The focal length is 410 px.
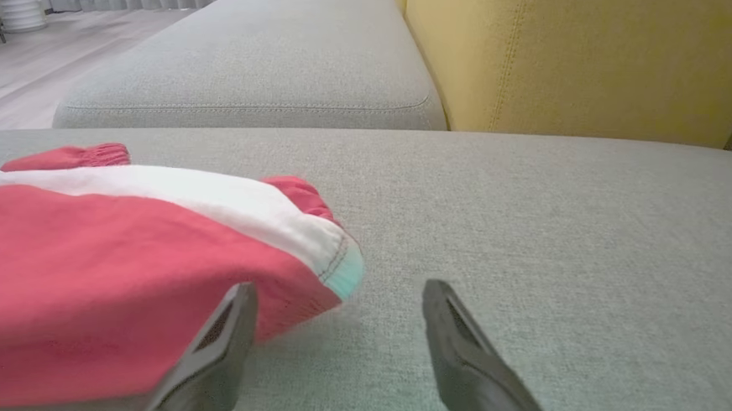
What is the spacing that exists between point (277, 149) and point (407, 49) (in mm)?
507

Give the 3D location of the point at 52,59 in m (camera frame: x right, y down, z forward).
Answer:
(-1.633, -0.770, 2.113)

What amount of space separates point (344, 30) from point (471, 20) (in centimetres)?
30.8

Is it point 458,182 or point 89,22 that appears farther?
point 89,22

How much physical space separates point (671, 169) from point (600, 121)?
7.09 inches

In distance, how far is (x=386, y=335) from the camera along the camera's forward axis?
0.167m

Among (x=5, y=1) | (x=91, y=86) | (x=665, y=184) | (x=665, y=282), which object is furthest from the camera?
(x=5, y=1)

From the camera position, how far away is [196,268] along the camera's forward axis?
0.120 metres

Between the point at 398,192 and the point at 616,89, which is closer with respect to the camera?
the point at 398,192

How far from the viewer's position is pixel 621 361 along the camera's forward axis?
164 millimetres

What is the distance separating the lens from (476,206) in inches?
10.07

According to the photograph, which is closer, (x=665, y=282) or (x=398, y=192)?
(x=665, y=282)

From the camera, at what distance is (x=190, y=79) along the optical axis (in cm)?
57.6

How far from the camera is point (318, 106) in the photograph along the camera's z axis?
0.552 m

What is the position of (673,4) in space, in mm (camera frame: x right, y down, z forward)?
(293, -191, 433)

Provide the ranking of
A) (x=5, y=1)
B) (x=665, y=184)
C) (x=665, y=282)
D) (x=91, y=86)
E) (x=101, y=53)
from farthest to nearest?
(x=5, y=1)
(x=101, y=53)
(x=91, y=86)
(x=665, y=184)
(x=665, y=282)

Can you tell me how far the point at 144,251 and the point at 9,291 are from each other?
0.045 metres

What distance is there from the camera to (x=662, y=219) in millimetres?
257

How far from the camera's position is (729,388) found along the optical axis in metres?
0.156

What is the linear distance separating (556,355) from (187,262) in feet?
0.475

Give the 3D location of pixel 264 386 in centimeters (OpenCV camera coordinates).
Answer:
(-3.8, 6.7, 14.5)

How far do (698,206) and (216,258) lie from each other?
297 millimetres

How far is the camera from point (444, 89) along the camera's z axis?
2.184 feet
